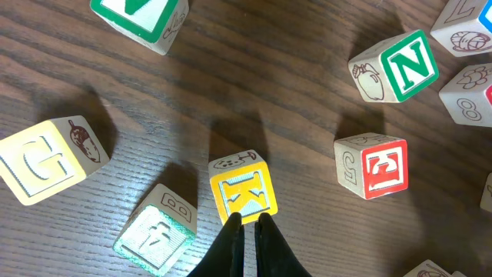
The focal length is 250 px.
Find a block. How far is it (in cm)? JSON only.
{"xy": [54, 154], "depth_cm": 10.9}
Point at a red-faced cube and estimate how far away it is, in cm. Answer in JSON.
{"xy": [371, 153], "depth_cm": 13.8}
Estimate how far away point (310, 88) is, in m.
0.16
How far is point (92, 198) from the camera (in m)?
0.14
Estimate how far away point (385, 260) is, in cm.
18.8
